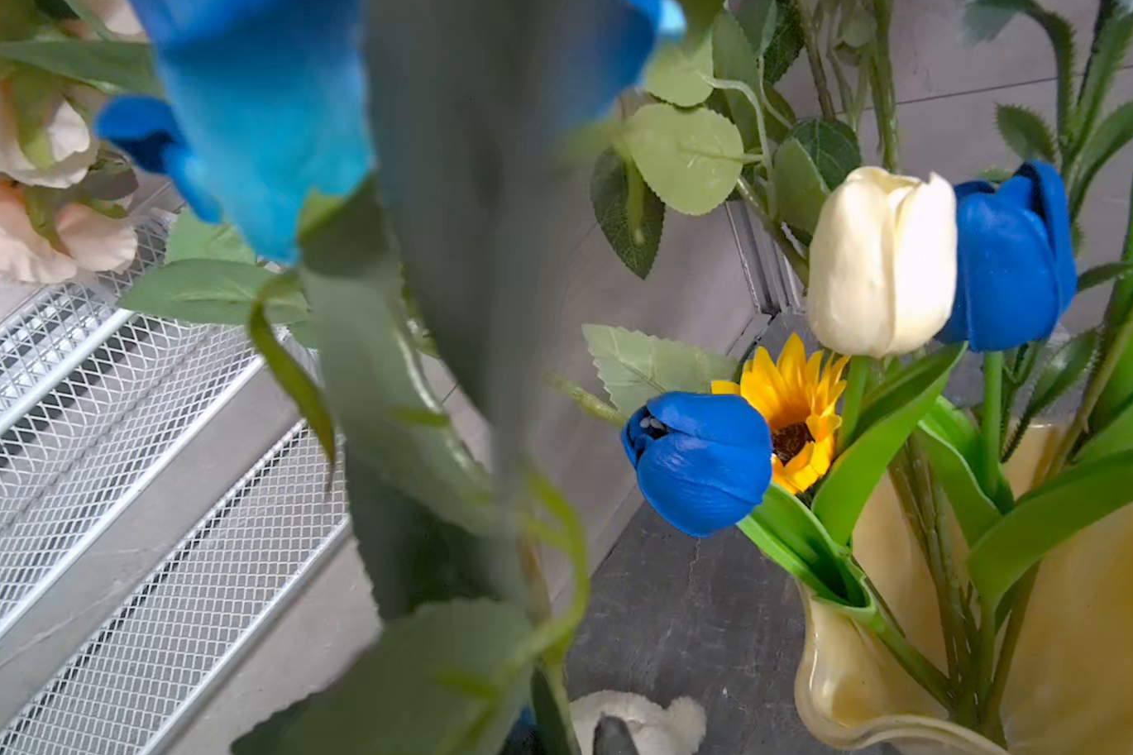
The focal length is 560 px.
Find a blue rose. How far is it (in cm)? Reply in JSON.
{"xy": [697, 440], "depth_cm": 14.1}
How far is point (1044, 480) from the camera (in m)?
0.194
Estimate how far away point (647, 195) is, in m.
0.204
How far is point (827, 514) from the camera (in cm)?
19.6
